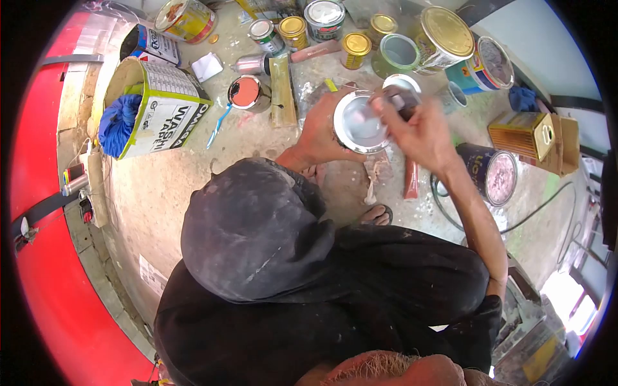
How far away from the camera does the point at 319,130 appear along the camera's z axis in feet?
1.023

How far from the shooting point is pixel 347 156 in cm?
34.0

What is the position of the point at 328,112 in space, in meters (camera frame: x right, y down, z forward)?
(0.024, -0.142, 0.295)

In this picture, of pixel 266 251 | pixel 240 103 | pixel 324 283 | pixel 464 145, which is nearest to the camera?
pixel 266 251

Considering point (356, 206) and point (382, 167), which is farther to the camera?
point (356, 206)

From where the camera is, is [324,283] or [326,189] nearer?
[324,283]

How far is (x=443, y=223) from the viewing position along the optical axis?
63.0 cm

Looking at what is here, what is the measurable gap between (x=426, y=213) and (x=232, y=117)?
0.746 metres

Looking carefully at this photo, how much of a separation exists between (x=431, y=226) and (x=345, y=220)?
1.099 feet

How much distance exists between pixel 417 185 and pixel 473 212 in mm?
407

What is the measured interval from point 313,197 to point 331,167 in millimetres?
148

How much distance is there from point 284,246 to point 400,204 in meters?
0.574

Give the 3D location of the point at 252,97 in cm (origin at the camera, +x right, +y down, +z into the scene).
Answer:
(-16.5, -27.6, 45.9)

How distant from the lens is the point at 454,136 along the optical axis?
522mm

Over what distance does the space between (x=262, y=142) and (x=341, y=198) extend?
31.0cm

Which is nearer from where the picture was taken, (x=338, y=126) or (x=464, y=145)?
(x=338, y=126)

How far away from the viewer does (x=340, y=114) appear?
0.296m

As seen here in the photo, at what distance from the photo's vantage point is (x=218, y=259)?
124 mm

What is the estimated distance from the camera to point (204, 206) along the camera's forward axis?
140mm

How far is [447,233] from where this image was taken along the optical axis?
63.9 cm

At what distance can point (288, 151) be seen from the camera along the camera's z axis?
0.372 m

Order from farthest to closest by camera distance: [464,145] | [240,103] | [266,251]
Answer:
[464,145] → [240,103] → [266,251]

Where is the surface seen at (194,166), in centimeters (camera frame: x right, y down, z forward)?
(-45.1, -13.0, 64.4)
